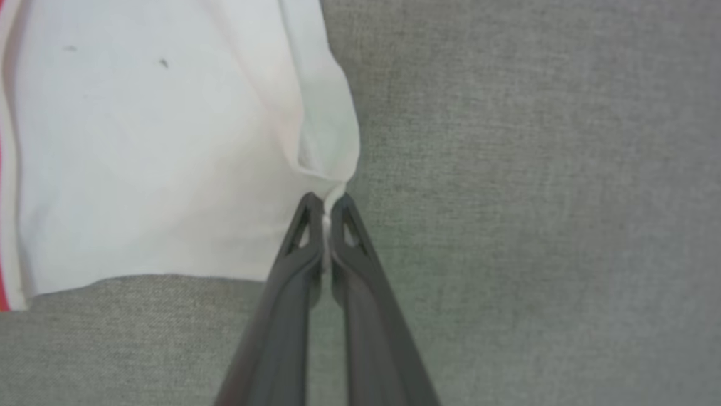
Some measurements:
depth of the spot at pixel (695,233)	146 mm
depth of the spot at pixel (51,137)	89 mm
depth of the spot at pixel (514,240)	132 mm
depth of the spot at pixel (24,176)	90 mm
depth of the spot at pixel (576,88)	123 mm
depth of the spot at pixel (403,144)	116 mm
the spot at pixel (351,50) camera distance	106 mm
